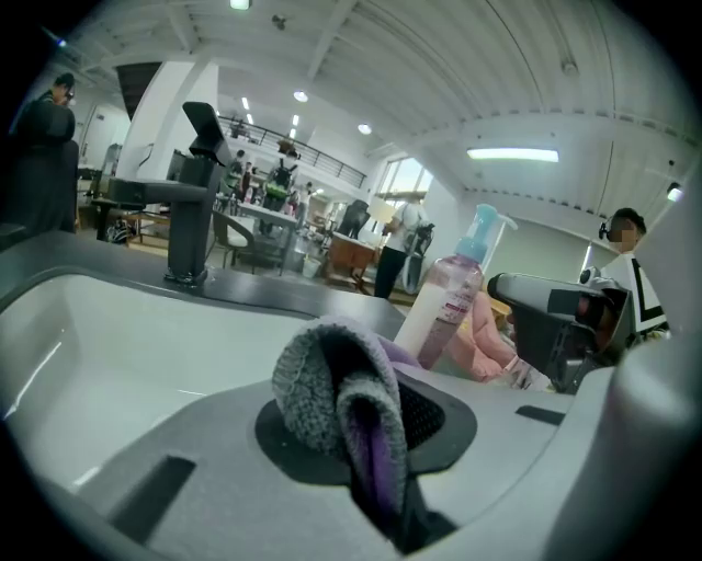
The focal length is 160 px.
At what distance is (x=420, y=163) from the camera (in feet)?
8.824

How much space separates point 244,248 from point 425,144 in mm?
2989

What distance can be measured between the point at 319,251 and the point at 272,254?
1.054m

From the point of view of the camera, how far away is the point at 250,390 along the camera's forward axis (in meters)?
0.107

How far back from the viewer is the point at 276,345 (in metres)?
0.166

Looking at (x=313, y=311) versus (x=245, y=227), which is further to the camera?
(x=245, y=227)

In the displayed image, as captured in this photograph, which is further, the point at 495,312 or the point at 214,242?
the point at 495,312

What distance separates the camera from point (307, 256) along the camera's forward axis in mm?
2413

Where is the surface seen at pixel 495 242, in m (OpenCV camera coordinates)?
(2.943, -0.804, 2.915)

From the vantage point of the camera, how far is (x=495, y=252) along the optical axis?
2.929 m

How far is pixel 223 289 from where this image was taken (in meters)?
0.196

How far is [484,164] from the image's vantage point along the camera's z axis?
215.6 cm

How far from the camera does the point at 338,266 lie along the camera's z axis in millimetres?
2609

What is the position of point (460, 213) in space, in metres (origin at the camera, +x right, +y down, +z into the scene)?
(2.497, -1.637, 3.514)

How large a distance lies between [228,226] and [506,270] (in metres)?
4.466

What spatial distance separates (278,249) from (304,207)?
2438mm

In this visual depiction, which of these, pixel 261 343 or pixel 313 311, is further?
pixel 313 311

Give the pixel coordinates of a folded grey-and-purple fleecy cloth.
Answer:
(328, 384)
